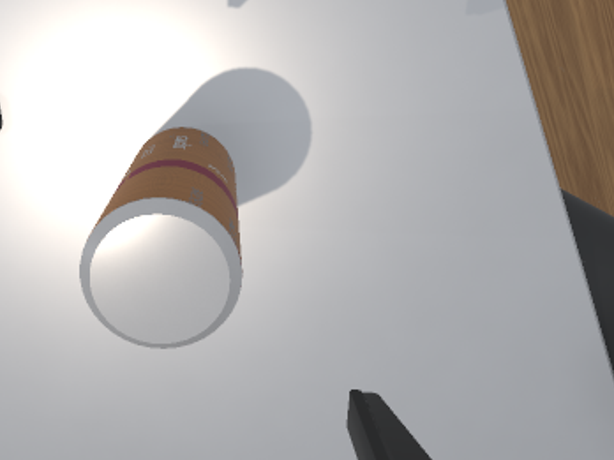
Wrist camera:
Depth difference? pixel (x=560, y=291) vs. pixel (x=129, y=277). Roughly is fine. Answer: 17 centimetres
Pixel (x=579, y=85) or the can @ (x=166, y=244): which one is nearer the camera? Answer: The can @ (x=166, y=244)
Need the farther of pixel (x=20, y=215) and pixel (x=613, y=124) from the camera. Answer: Pixel (x=613, y=124)
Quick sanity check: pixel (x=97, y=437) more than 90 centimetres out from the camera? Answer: No
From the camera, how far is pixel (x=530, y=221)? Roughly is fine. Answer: 36 centimetres
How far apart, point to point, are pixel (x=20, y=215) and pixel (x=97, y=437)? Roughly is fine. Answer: 14 centimetres
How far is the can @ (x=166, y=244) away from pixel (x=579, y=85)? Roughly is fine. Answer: 104 centimetres
